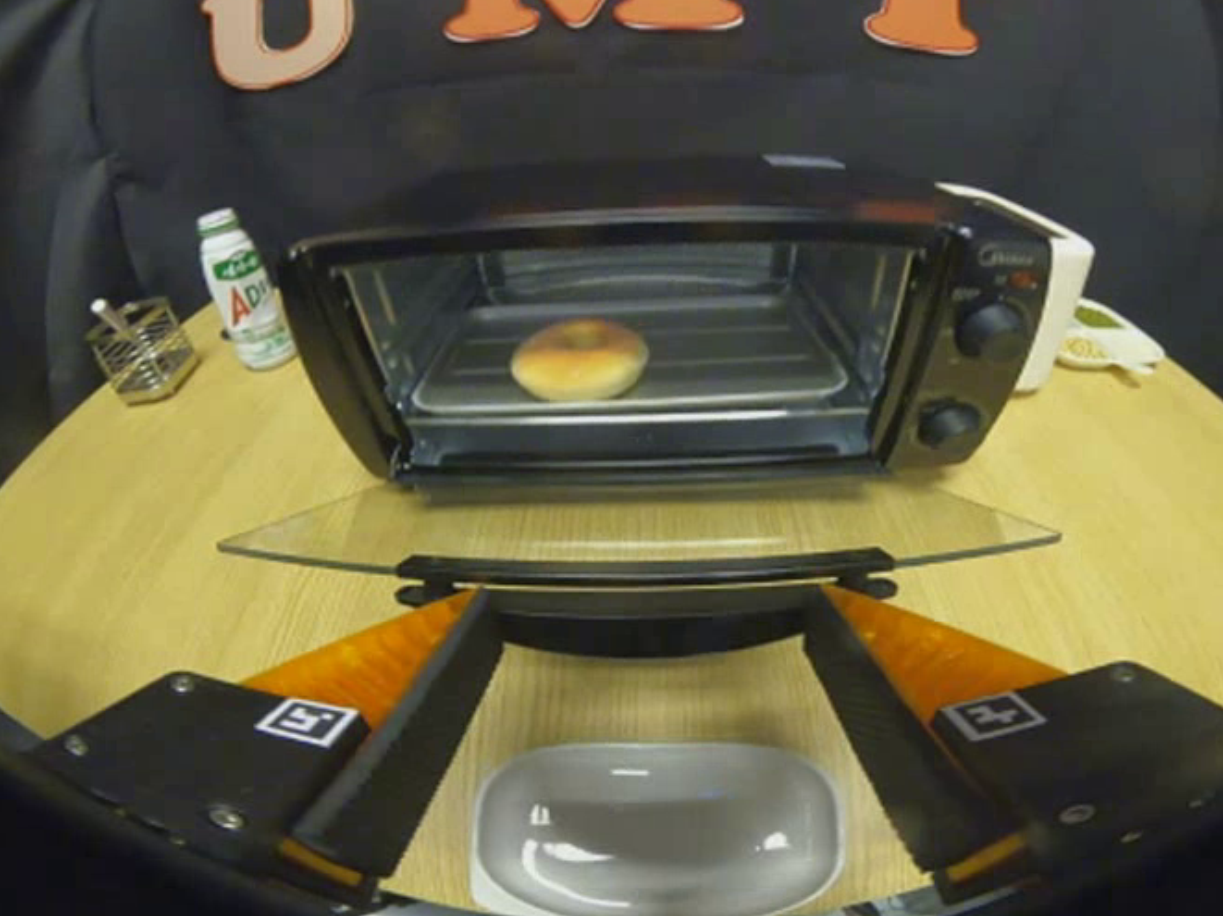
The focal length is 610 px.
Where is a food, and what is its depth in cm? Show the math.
Pixel: (580, 361)
Endpoints: (511, 360), (646, 360)
Apparent span = 646 - 511 = 135 px
True span ≈ 7.3 cm
Distance = focal length × true span / apparent span = 610 × 7.3 / 135 = 33.0 cm
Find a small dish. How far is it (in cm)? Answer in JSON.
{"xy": [1111, 345], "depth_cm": 50.0}
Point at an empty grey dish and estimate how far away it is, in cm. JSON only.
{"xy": [657, 829], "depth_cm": 17.3}
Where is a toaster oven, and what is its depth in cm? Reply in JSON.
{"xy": [667, 334], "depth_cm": 39.6}
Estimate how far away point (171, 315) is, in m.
0.513
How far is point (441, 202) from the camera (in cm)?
29.4
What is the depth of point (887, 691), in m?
0.094
